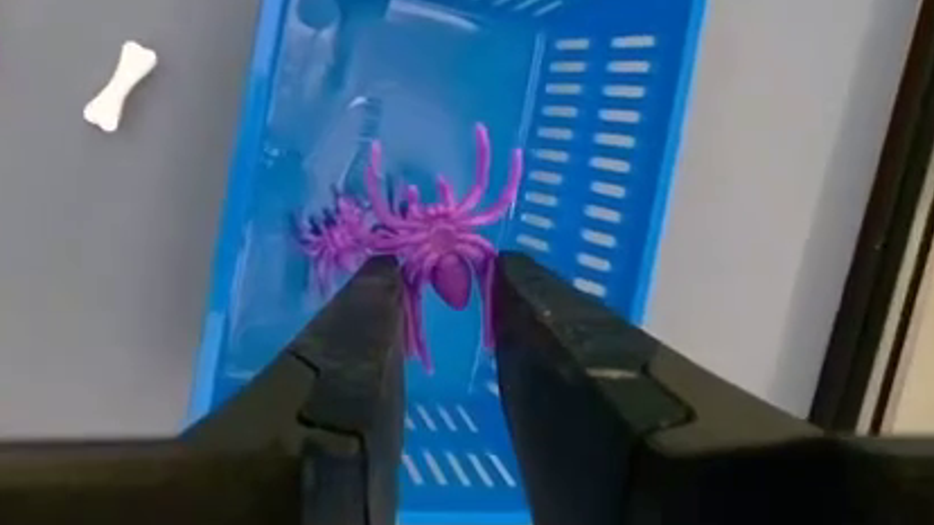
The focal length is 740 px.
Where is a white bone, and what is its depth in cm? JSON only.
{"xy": [138, 59], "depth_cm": 19.9}
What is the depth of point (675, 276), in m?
0.268
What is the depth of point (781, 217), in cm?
28.2
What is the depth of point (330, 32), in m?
0.217
